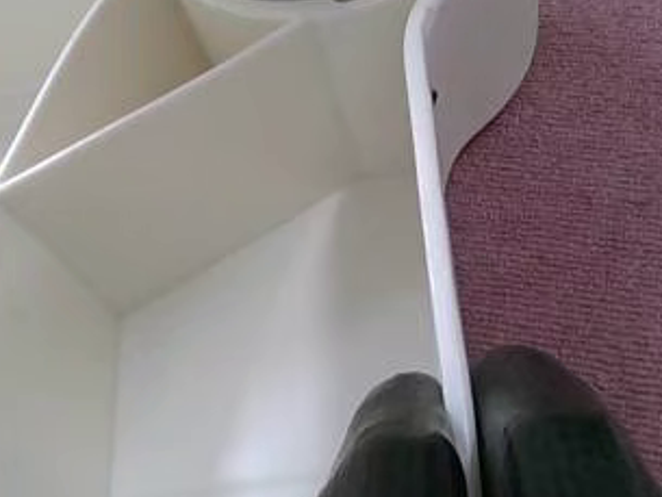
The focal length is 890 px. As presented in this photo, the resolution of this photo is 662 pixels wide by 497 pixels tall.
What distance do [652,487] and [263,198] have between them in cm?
10.6

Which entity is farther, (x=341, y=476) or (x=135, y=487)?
(x=135, y=487)

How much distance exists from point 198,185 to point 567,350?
0.220ft

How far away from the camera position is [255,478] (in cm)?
14.1

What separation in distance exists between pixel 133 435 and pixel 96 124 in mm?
55

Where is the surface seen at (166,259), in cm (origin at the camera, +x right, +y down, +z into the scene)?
(-2.9, 0.2, 16.2)

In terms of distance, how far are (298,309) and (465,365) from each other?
75 millimetres

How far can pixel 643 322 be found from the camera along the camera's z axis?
0.448 feet

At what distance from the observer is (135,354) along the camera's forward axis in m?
0.16

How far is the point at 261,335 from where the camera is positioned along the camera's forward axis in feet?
0.51

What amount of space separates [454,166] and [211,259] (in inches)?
1.88

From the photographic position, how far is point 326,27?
13.8 centimetres

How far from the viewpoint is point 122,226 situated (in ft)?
0.51

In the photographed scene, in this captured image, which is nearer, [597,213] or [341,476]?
[341,476]

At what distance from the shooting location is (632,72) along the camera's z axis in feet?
0.53

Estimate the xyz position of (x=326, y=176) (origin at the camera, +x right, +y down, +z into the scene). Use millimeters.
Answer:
(-1, -13, 164)

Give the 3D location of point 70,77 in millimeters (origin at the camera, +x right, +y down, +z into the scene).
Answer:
(-44, -29, 157)

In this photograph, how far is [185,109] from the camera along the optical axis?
143mm

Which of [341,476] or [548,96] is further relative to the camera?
[548,96]

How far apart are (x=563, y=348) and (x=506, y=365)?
58mm

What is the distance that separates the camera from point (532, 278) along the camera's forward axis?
0.14 m
